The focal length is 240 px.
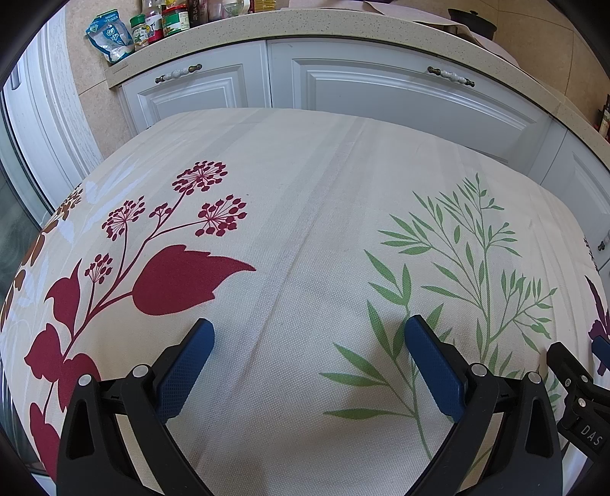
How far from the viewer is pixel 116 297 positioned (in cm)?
11.8

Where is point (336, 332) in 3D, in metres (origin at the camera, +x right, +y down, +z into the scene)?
(0.014, 0.037, 0.109)

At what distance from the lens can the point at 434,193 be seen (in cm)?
17.3

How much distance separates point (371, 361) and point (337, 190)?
12.4cm

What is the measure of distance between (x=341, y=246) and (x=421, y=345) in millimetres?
74

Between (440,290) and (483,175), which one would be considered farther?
(483,175)

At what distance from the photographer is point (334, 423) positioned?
0.271 feet

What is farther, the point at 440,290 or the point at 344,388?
the point at 440,290

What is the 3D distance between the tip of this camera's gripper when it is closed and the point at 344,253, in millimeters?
42

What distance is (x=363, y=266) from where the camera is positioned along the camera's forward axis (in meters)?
0.13

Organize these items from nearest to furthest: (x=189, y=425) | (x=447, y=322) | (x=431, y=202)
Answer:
1. (x=189, y=425)
2. (x=447, y=322)
3. (x=431, y=202)

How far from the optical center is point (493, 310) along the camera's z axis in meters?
0.11

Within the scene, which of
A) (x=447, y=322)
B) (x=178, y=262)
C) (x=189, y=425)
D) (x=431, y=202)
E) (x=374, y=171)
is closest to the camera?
(x=189, y=425)

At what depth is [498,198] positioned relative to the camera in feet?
0.58

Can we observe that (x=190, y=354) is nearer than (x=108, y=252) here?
Yes

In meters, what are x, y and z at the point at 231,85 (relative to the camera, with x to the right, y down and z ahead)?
(-0.162, -0.361, 0.380)

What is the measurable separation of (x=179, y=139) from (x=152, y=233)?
186 mm

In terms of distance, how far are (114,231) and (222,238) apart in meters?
0.12

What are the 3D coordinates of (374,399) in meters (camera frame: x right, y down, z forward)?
(0.030, 0.065, 0.088)

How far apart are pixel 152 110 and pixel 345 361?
64.8 cm

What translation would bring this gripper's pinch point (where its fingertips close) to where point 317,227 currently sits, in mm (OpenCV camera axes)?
(6, -53, 19)

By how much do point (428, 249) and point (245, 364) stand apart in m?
0.13

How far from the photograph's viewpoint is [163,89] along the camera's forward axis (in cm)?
36.0

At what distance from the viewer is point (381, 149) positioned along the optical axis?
0.706 ft

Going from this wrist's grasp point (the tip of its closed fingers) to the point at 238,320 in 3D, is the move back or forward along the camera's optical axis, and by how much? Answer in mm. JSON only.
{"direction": "back", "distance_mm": 18}

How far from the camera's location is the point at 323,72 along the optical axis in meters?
0.37

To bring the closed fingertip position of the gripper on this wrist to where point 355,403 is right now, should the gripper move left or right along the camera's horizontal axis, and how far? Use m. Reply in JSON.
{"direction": "right", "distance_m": 0.021}
